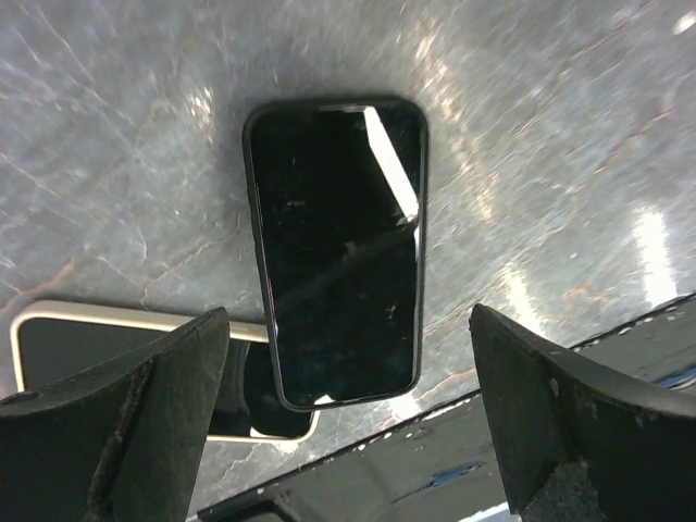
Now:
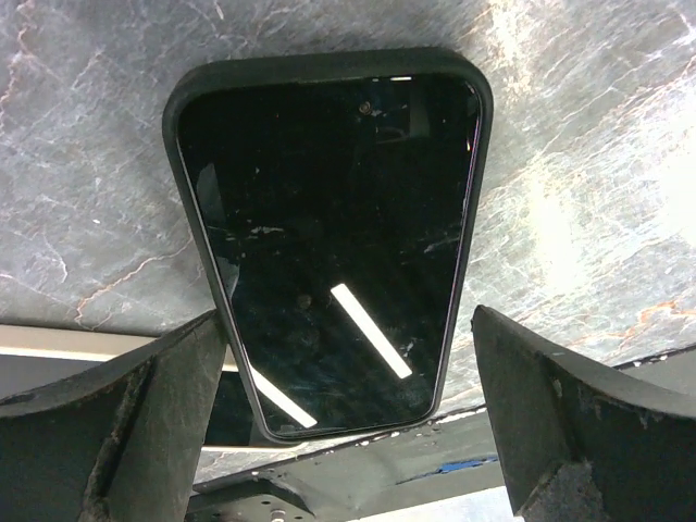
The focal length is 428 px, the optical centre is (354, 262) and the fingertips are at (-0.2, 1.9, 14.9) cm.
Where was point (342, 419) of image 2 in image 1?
[343, 386]
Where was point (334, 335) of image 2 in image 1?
[338, 293]
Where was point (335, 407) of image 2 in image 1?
[338, 371]
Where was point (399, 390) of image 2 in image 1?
[387, 356]
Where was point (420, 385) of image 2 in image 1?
[403, 350]
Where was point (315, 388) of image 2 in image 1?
[323, 349]
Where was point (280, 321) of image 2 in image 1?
[301, 281]
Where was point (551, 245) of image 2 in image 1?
[486, 233]
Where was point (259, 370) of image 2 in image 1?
[282, 330]
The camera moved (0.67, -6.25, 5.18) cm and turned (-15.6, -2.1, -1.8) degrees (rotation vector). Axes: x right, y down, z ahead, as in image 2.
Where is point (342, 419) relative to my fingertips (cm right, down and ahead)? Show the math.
In image 1: (343, 386)
Lens distortion: small
With the camera's turn undone = (343, 386) rotated by (15.6, 2.1, 1.8) degrees = (357, 266)
Parallax in y = 266 − 419 = -153 px
Pixels from centre = 266 − 262 = 4 px
Depth = (focal length × move down − pixels from centre × move ahead) ÷ parallax = (428 × (-6.25) − 4 × 5.18) ÷ (-153) = (-2675 − 20.72) ÷ (-153) = -2695.72 ÷ (-153) = 17.6 cm
Right of the camera = (x − centre x) × depth ÷ focal length = (342 − 354) × 17.6 ÷ 428 = -0.5 cm
Down from the camera = (y − centre y) × depth ÷ focal length = (419 − 262) × 17.6 ÷ 428 = 6.5 cm
Offset = (right, down, depth) − fingertips = (-0.5, 6.5, 17.6) − (-0.2, 1.9, 14.9) = (-0.3, 4.6, 2.7) cm
Between the fingers? no
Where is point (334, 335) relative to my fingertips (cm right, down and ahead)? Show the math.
In image 1: (338, 293)
Lens distortion: small
With the camera's turn undone = (338, 293) rotated by (15.6, 2.1, 1.8) degrees = (355, 175)
Parallax in y = 175 − 335 = -160 px
Pixels from centre = 175 − 262 = -87 px
Depth = (focal length × move down − pixels from centre × move ahead) ÷ parallax = (428 × (-6.25) − (-87) × 5.18) ÷ (-160) = (-2675 − (-450.66)) ÷ (-160) = -2224.34 ÷ (-160) = 13.9 cm
Right of the camera = (x − centre x) × depth ÷ focal length = (334 − 354) × 13.9 ÷ 428 = -0.6 cm
Down from the camera = (y − centre y) × depth ÷ focal length = (335 − 262) × 13.9 ÷ 428 = 2.4 cm
Offset = (right, down, depth) − fingertips = (-0.6, 2.4, 13.9) − (-0.2, 1.9, 14.9) = (-0.4, 0.5, -1.0) cm
Between the fingers? yes
